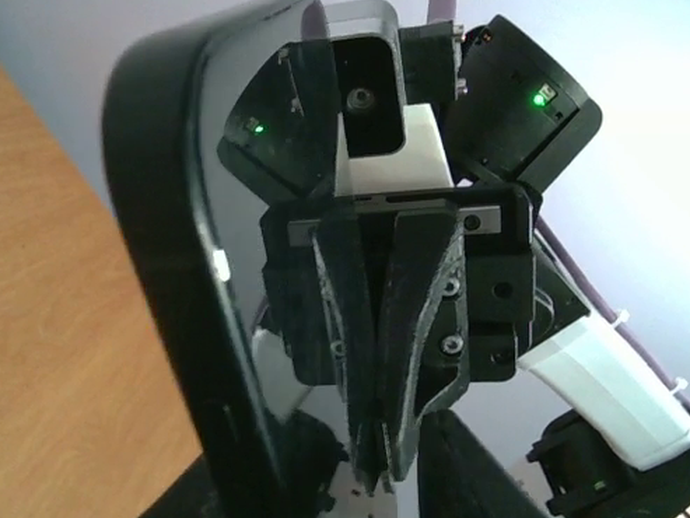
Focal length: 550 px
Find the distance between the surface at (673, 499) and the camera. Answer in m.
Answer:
Its depth is about 0.393m.
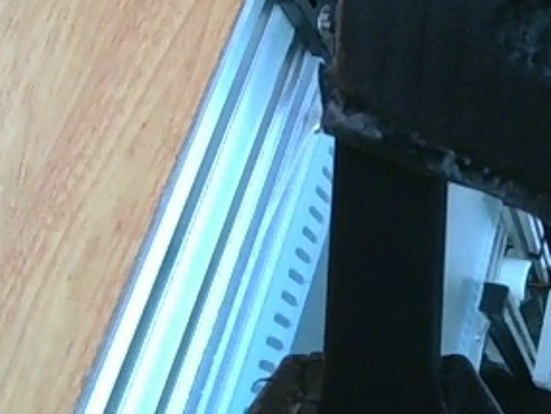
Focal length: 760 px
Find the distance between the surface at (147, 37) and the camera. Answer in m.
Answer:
Its depth is about 0.256m.
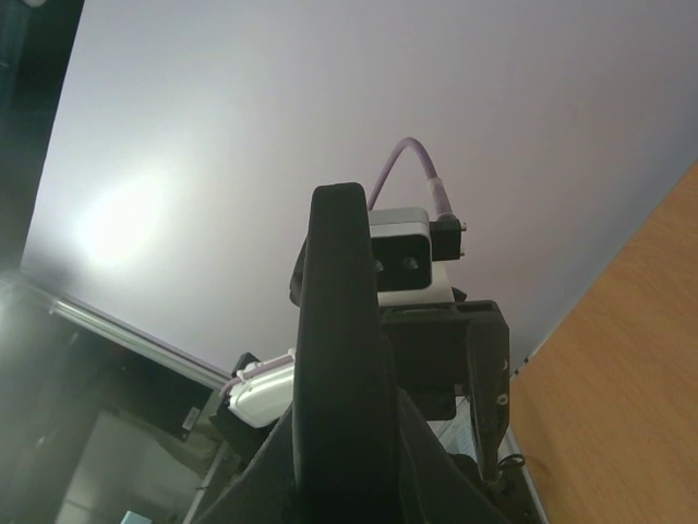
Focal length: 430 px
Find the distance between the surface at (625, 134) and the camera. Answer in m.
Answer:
Its depth is about 0.676m.
